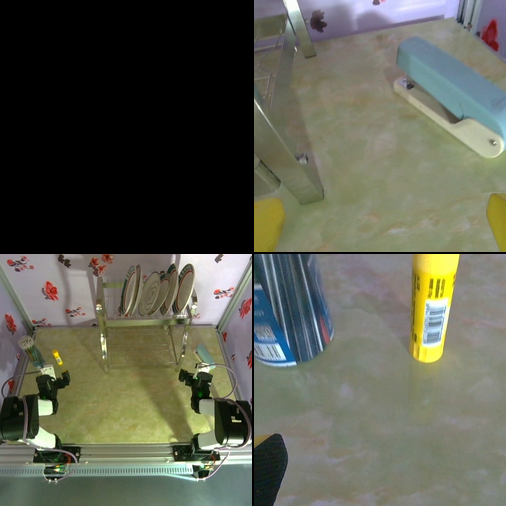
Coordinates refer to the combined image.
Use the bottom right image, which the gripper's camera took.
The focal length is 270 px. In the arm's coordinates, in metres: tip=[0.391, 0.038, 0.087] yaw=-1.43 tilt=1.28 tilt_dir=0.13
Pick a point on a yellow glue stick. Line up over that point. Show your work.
Yellow glue stick: at (435, 286)
Going straight down, the gripper lands at: (410, 495)
Error right in the image ≈ 0.010 m
Error up in the image ≈ 0.090 m
Image right, in the arm's axes = (cos(yaw), sin(yaw)) = (cos(-1.43), sin(-1.43)) = (0.140, -0.990)
Image up, in the arm's axes = (-sin(yaw), cos(yaw)) = (0.990, 0.140)
Move = error right × image right + error up × image up = 0.010 × (0.140, -0.990) + 0.090 × (0.990, 0.140) = (0.090, 0.003) m
Target = tip + move = (0.391, 0.038) + (0.090, 0.003) = (0.481, 0.041) m
Distance to move = √(0.090² + 0.003²) = 0.090 m
Lined up to begin with (within 0.02 m)? 0.090 ≥ 0.02, so no
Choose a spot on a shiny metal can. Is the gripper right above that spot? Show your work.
Shiny metal can: at (268, 273)
Going straight down, the gripper lands at: (410, 495)
Error right in the image ≈ -0.084 m
Error up in the image ≈ 0.088 m
Image right, in the arm's axes = (cos(yaw), sin(yaw)) = (cos(-1.43), sin(-1.43)) = (0.140, -0.990)
Image up, in the arm's axes = (-sin(yaw), cos(yaw)) = (0.990, 0.140)
Move = error right × image right + error up × image up = -0.084 × (0.140, -0.990) + 0.088 × (0.990, 0.140) = (0.075, 0.095) m
Target = tip + move = (0.391, 0.038) + (0.075, 0.095) = (0.466, 0.133) m
Distance to move = √(0.075² + 0.095²) = 0.121 m
Lined up (within 0.02 m)? 0.121 ≥ 0.02, so no
